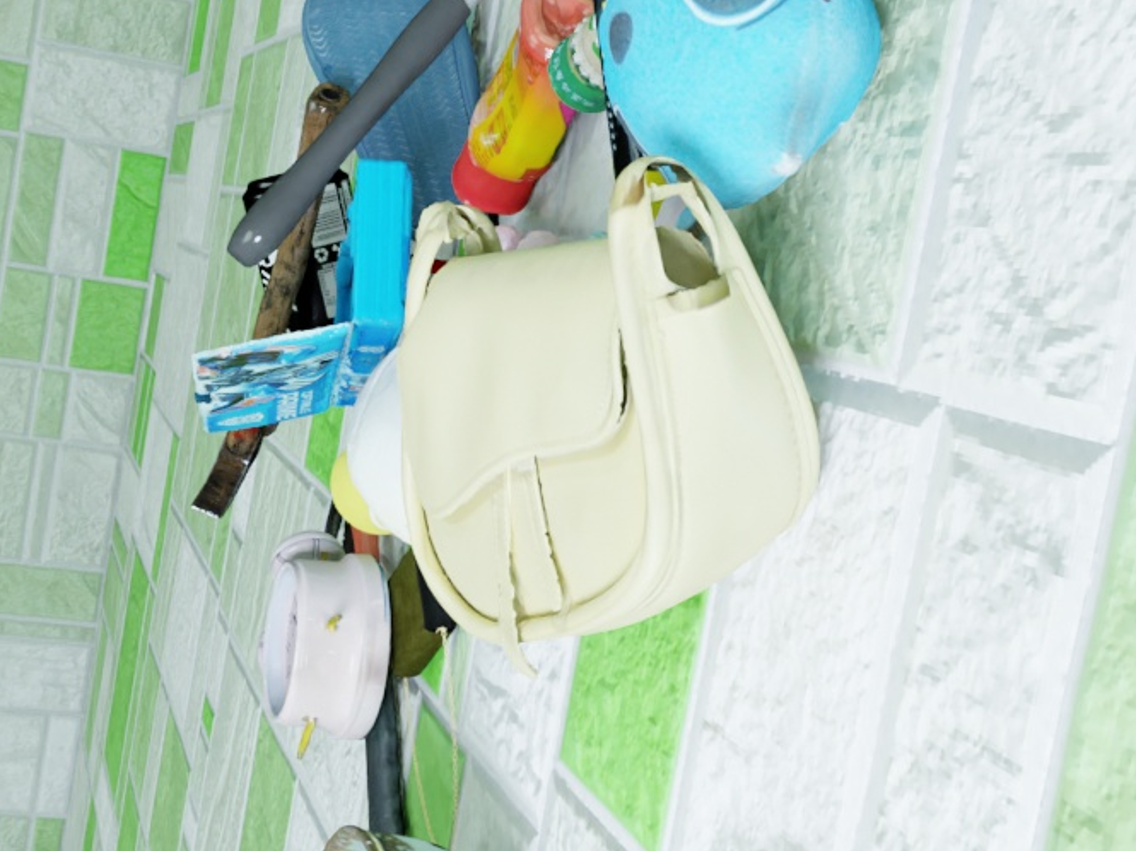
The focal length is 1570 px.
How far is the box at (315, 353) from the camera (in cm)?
91.1
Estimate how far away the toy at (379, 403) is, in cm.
82.3
